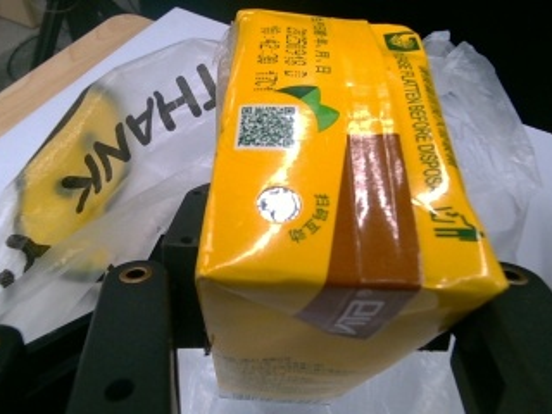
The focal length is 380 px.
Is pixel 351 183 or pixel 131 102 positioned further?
pixel 131 102

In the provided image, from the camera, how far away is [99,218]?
184mm

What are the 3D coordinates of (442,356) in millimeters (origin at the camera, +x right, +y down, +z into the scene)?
(90, 81, 207)

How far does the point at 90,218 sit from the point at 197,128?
86mm

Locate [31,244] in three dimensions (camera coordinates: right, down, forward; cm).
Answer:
(-10.6, 1.6, 15.6)

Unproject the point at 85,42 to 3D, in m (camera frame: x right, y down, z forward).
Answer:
(-0.190, -0.164, 0.362)

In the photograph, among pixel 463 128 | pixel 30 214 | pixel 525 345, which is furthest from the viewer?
pixel 463 128

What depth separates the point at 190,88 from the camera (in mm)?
230

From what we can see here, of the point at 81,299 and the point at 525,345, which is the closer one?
the point at 525,345

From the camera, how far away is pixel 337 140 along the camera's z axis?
0.072 metres

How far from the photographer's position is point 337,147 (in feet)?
0.234

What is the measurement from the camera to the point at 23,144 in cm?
25.2

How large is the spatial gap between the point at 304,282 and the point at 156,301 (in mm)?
28

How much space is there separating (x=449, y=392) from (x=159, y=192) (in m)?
0.183

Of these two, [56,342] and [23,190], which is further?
[23,190]

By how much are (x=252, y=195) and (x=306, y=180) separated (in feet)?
0.033

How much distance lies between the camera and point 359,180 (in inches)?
2.68

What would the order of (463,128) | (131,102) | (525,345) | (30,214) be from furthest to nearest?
(463,128)
(131,102)
(30,214)
(525,345)

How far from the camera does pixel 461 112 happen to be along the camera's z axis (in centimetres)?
23.8

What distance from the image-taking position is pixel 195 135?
0.237 metres

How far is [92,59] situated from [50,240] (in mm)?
251

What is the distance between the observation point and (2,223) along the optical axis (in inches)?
6.10

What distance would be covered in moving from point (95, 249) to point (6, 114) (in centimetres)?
19.5
